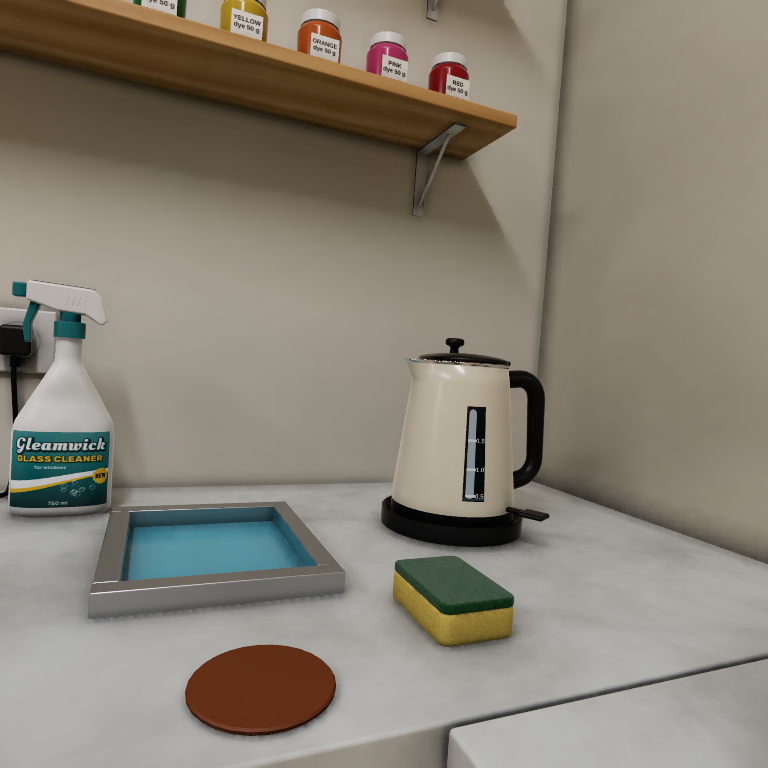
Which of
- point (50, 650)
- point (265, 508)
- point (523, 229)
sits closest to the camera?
point (50, 650)

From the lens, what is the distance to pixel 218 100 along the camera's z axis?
0.804 meters

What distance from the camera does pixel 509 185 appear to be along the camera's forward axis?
1014 mm

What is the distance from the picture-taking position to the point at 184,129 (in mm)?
796

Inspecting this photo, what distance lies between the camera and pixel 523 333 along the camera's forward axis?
3.431 feet

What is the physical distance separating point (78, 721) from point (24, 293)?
0.498m

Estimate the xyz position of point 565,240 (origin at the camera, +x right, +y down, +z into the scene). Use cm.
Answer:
(33.3, -26.3, 101.0)

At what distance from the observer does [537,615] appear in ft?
1.530

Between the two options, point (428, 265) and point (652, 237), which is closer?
point (652, 237)

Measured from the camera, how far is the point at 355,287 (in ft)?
2.988

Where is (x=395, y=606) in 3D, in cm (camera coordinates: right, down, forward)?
(1.0, 18.8, 46.4)

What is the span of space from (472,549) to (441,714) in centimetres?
30.9

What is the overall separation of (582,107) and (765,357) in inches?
22.51

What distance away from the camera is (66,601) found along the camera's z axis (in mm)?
432

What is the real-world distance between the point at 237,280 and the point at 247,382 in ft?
0.513

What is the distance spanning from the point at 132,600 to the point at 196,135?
2.160 ft

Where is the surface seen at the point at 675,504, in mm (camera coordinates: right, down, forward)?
(409, 169, 772)

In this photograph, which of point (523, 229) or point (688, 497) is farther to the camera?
point (523, 229)

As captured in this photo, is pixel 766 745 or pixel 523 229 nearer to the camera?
pixel 766 745

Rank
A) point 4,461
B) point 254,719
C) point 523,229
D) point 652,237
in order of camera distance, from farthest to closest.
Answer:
point 523,229 → point 652,237 → point 4,461 → point 254,719

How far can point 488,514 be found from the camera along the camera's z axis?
25.46 inches

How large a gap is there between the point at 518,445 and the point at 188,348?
62.3 centimetres

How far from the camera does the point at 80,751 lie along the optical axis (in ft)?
0.901
